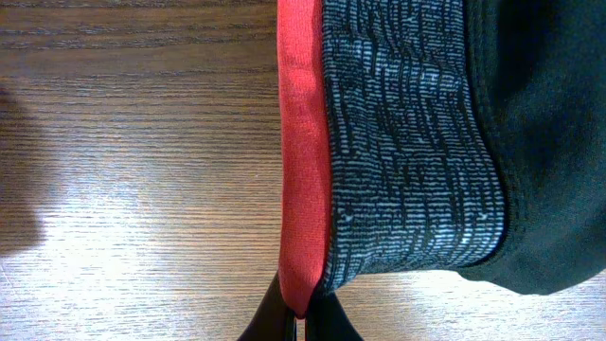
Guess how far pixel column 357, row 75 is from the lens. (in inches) 3.8 inches
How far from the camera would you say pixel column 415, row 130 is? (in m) 0.103 metres
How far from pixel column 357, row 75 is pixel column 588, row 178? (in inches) 3.8 inches
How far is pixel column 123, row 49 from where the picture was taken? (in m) 0.101 metres
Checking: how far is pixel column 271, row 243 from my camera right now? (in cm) 13.7 centimetres
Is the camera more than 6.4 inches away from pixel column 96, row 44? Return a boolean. false
